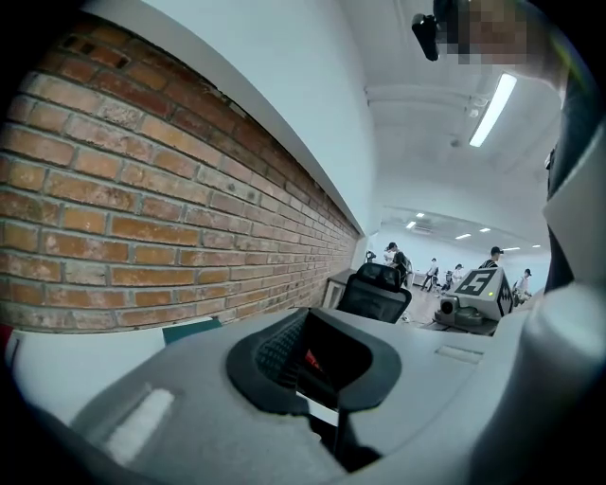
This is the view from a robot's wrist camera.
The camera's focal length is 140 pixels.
1. For this image, is point (405,270) less than 270 in away from the camera? Write 1 for yes and 0 for no.
1
2. I'd like the distance from the camera to point (290,109). [inches]
14.1
3. Point (392,206) and point (339,115): which one is nearer to the camera?
point (339,115)
4. In this picture, how far from the camera is point (291,204) in inches?
27.8
5. From this vantage point, how far off is point (388,286) in inches?
37.7
6. Please tell me the depth of point (348,185) as seen from the camera. [inches]
40.1
